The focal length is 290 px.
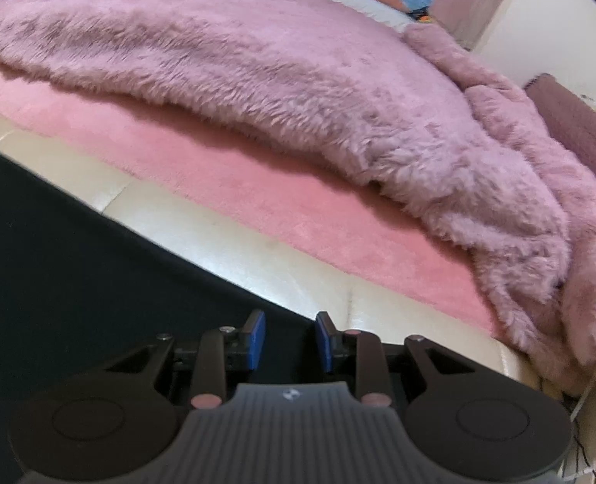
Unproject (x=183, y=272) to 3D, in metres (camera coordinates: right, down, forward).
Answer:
(-0.071, 0.019, 0.169)

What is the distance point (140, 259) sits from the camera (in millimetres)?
163

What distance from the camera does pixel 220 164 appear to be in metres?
0.239

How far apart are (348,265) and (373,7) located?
1947 mm

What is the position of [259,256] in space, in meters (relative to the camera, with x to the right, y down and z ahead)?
(-0.027, 0.010, 0.206)

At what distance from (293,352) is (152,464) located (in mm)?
122

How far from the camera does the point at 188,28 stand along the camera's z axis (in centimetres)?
20.1

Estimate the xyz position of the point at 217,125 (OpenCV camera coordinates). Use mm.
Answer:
(-75, -110, 249)

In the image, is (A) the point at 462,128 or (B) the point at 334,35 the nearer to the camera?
(A) the point at 462,128

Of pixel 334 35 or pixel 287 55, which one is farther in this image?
pixel 334 35

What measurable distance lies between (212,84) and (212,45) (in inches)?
1.80

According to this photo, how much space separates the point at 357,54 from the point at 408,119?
31.8 cm

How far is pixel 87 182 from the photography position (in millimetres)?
186

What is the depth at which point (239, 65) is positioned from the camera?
0.703 feet

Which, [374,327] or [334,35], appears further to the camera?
[334,35]

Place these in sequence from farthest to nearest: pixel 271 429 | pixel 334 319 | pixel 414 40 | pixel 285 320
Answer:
pixel 414 40
pixel 334 319
pixel 285 320
pixel 271 429

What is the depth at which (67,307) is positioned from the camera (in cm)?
12.8

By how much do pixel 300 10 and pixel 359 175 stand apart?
2.302 ft

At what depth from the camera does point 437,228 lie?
0.262 meters

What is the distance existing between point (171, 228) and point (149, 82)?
5.55 inches

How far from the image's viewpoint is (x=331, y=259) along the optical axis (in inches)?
9.28

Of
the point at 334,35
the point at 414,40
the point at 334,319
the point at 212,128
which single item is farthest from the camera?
the point at 414,40

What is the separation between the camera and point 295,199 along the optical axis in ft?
0.818
